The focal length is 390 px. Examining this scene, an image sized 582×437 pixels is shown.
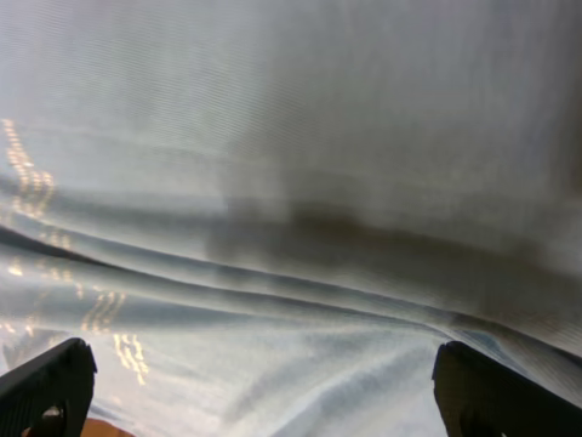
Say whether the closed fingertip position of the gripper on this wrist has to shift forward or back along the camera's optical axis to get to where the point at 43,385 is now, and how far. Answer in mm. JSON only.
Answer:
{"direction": "back", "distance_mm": 23}

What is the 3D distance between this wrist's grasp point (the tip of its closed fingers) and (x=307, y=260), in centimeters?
4.4

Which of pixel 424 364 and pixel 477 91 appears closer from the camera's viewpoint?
pixel 477 91

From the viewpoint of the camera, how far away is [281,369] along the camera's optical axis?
17.4cm

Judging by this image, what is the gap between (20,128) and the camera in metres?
0.154

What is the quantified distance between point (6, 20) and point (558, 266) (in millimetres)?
180

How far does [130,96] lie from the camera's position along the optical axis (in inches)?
4.80

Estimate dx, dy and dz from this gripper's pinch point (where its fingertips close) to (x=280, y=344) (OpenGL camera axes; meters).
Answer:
(0.002, -0.018, -0.069)

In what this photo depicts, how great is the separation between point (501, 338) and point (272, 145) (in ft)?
0.279

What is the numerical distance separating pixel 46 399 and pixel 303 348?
10.2 cm

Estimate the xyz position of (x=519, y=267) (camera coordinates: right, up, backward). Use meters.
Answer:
(0.058, -0.012, -0.104)

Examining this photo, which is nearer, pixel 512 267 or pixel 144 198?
pixel 512 267

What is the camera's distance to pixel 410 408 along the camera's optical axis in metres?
0.153

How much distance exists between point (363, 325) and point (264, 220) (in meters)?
0.050

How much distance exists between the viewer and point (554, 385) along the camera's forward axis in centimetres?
11.5

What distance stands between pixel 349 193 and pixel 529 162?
4.2 centimetres

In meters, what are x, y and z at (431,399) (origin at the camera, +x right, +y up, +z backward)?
(0.050, -0.065, -0.145)

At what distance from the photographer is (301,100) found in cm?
10.1

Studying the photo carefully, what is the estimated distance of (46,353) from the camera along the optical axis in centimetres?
7.8

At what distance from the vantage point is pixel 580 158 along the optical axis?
85mm

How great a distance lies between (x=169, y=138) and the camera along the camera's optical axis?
125mm

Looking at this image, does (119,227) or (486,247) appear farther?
(119,227)

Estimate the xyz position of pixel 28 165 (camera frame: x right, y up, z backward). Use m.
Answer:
(-0.117, 0.024, -0.166)

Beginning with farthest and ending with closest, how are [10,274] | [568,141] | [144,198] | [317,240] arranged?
[10,274], [144,198], [317,240], [568,141]

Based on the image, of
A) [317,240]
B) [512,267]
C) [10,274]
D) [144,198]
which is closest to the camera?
[512,267]

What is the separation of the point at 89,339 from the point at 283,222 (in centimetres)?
18.9

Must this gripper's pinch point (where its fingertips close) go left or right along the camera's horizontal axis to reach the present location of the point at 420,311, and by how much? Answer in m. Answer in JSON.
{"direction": "right", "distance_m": 0.047}
